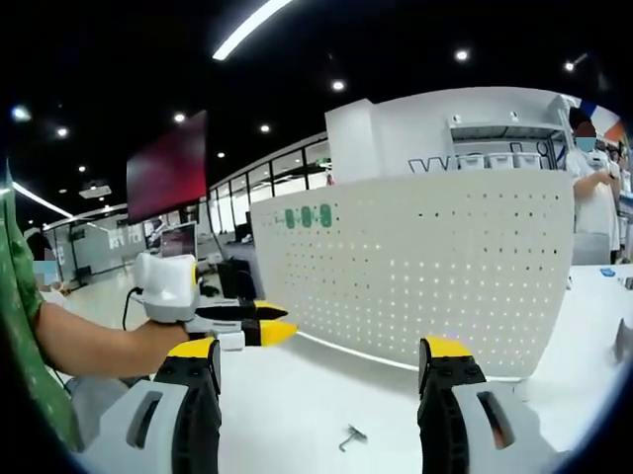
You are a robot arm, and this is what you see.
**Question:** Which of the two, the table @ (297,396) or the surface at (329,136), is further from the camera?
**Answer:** surface at (329,136)

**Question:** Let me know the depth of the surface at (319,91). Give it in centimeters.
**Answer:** 265.3

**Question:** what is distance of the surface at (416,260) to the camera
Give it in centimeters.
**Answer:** 30.6

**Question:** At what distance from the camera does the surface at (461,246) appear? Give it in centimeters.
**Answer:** 25.6

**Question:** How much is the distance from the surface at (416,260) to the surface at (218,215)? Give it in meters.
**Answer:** 5.867

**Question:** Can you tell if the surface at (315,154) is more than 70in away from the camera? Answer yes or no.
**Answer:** Yes

